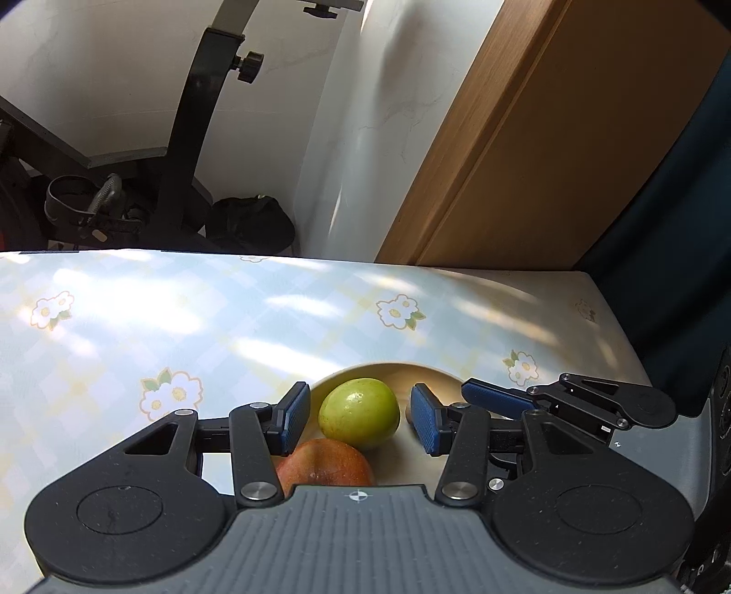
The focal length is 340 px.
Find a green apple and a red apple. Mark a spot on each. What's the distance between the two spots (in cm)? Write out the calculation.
Green apple: pixel (361, 413), depth ≈ 18.5 cm
Red apple: pixel (331, 463), depth ≈ 15.0 cm
Gap across the image ≈ 2.1 cm
Depth gap = 18.5 - 15.0 = 3.5 cm
Distance = √(gap across the image² + depth gap²) = √(2.1² + 3.5²) = 4.1 cm
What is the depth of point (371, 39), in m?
0.457
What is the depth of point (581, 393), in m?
0.175
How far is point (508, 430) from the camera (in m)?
0.092
